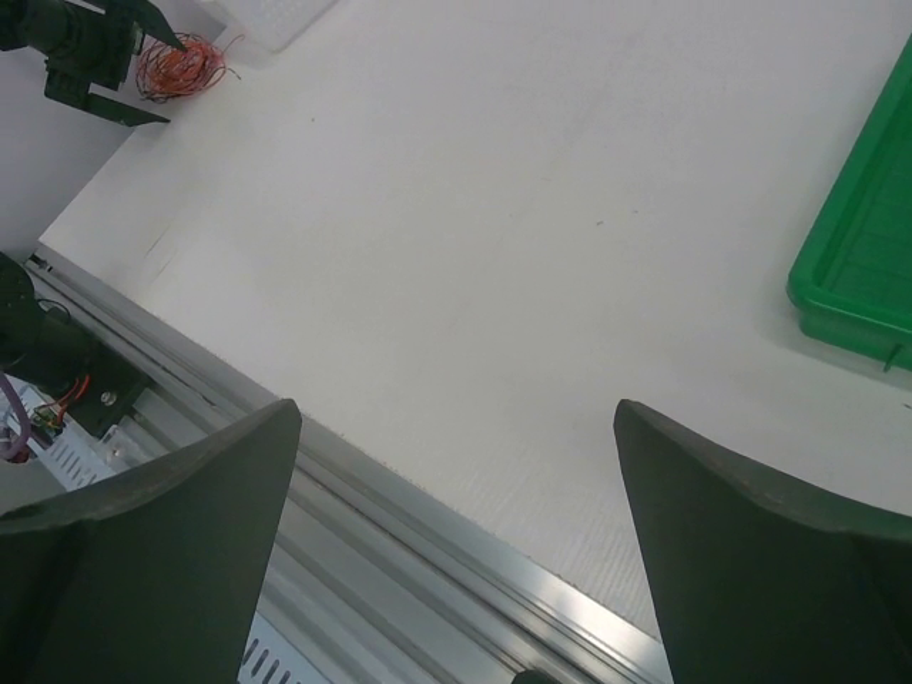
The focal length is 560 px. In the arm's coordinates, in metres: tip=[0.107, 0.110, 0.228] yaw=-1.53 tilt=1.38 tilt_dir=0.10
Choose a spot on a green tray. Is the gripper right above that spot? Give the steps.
Green tray: pixel (850, 278)
Going straight down, the gripper lands at: (585, 535)
Offset right in the picture ≈ 0.185 m
Offset up in the picture ≈ 0.150 m
Picture right, in the arm's axes = (cos(yaw), sin(yaw)) = (cos(-1.53), sin(-1.53)) = (0.041, -0.999)
Picture up, in the arm's axes = (-sin(yaw), cos(yaw)) = (0.999, 0.041)
Move = offset right × picture right + offset up × picture up = 0.185 × (0.041, -0.999) + 0.150 × (0.999, 0.041) = (0.157, -0.179) m
New position = tip + move = (0.107, 0.110) + (0.157, -0.179) = (0.264, -0.069) m
Length of the move = √(0.157² + (-0.179)²) = 0.238 m
Lined up (within 0.02 m)? 0.238 ≥ 0.02, so no
